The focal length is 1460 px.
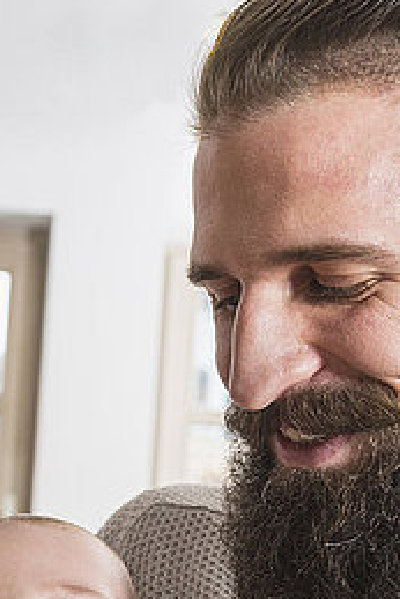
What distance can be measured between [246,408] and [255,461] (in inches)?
2.7

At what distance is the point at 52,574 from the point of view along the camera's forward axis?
1270mm

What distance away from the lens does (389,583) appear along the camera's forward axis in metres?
1.20

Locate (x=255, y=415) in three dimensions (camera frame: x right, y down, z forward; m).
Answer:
(0.05, 0.10, 1.24)

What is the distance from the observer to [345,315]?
46.5 inches

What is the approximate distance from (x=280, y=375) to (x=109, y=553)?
28cm

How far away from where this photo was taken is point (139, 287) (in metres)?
5.27

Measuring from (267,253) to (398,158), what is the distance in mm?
134

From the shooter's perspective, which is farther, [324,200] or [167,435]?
[167,435]

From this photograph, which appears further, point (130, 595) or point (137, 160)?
point (137, 160)

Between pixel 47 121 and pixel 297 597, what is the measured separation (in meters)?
4.20

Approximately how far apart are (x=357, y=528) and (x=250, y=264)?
24cm

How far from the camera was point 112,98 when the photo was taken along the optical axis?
16.7 ft

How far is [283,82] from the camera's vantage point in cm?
124

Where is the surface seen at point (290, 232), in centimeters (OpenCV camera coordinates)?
(7, -5, 117)

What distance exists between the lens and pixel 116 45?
15.3 feet

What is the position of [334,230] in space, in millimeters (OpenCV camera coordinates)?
(107, -55, 1165)

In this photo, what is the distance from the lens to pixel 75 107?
520 cm

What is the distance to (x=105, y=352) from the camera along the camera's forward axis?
205 inches

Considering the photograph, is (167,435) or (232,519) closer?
(232,519)

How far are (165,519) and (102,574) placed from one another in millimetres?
175
